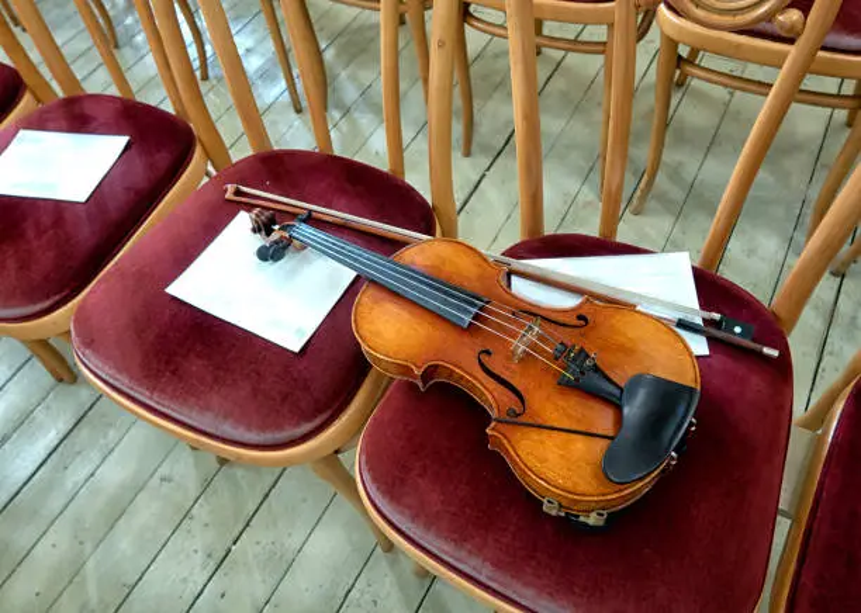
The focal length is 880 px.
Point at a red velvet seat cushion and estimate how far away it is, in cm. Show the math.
Pixel: (221, 350)
Edge pixels: (131, 398), (401, 182)
Span in pixels = √((401 - 131)² + (398 - 182)²) = 346 px
True span ≈ 39.7 cm
Depth = focal length × true span / span in pixels = 880 × 39.7 / 346 = 101.0 cm
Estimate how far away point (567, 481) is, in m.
0.800
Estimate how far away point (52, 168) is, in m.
1.187
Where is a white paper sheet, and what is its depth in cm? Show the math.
Pixel: (623, 277)
Edge pixels: (514, 276), (695, 290)
Span in pixels = √((695 - 514)² + (290 - 276)²) = 182 px
True span ≈ 20.7 cm
Depth = focal length × true span / span in pixels = 880 × 20.7 / 182 = 100.1 cm
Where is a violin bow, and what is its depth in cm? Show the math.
Pixel: (517, 267)
Edge pixels: (225, 187), (778, 352)
Span in pixels = √((778 - 225)² + (352 - 187)²) = 577 px
True span ≈ 65.0 cm
Depth = focal length × true span / span in pixels = 880 × 65.0 / 577 = 99.1 cm
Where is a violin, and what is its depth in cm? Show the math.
Pixel: (528, 366)
Edge pixels: (279, 227), (675, 454)
Span in pixels = √((675 - 279)² + (454 - 227)²) = 456 px
True span ≈ 44.9 cm
Depth = focal length × true span / span in pixels = 880 × 44.9 / 456 = 86.6 cm
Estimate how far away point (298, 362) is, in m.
0.979
